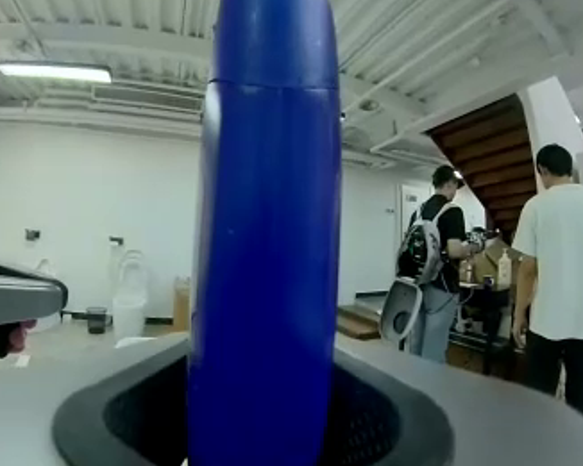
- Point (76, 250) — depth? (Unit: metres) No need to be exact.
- 2.78 metres
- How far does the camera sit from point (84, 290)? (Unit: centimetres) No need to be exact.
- 284 centimetres
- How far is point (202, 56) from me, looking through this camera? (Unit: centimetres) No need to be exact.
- 188 centimetres
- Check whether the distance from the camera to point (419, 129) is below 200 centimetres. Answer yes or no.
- no
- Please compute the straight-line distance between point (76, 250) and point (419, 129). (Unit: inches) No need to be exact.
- 183 inches
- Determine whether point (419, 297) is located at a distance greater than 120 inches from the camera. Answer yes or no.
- no
